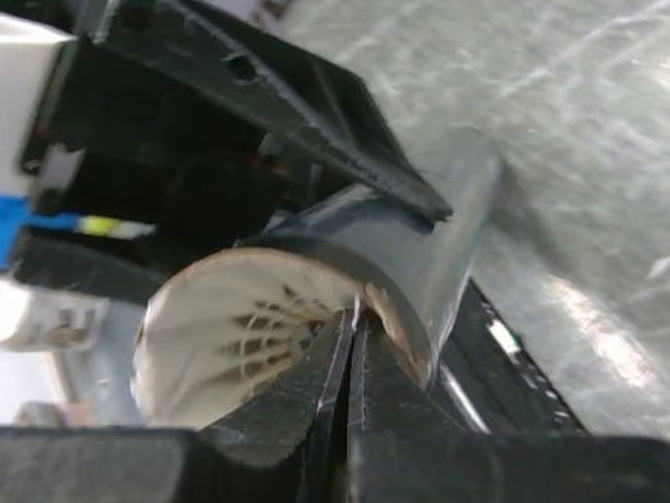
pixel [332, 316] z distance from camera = 144 millimeters
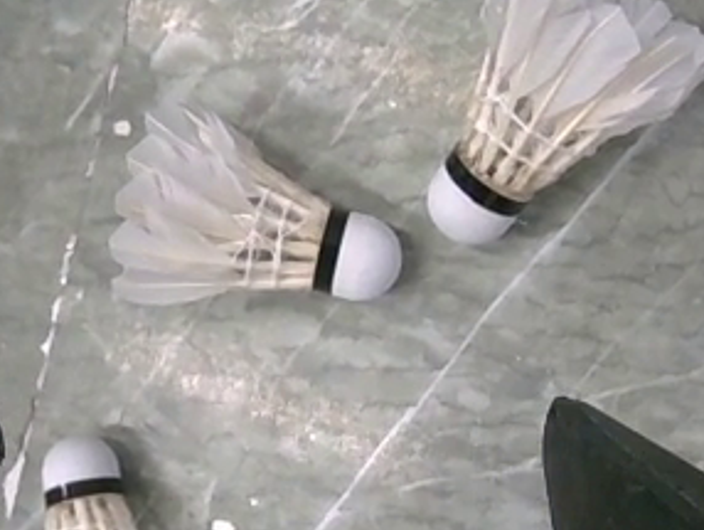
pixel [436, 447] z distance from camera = 305 millimeters
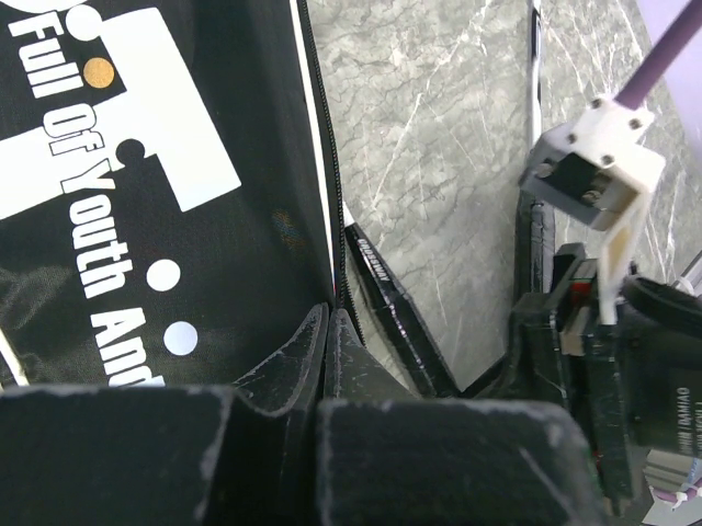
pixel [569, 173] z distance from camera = 156 millimeters
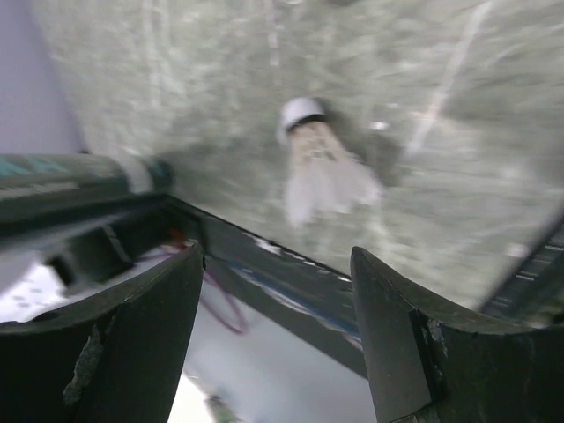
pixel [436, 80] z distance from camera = 182 millimeters
